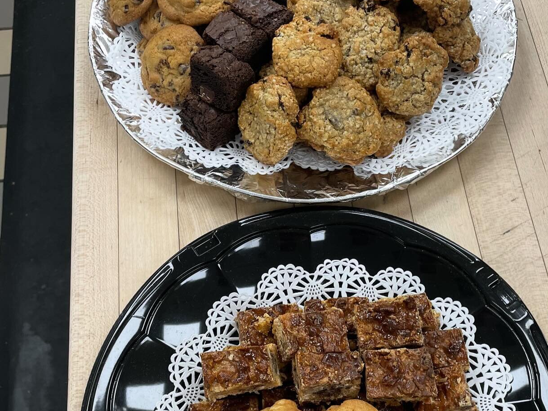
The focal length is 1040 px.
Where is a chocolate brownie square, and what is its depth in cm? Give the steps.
Location: (220, 78)
Edges: (195, 53), (242, 99)
Size in the image = sqrt((242 - 195)^2 + (99 - 53)^2) = 66 px
Actual size ≈ 5.9 cm
Depth = focal length * actual size / size in the image = 1040 * 5.9 / 66 = 93.0 cm
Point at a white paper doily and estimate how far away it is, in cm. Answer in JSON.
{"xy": [324, 285], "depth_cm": 93.9}
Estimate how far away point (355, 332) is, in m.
0.900
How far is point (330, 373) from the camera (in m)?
0.853
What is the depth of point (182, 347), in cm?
90.6
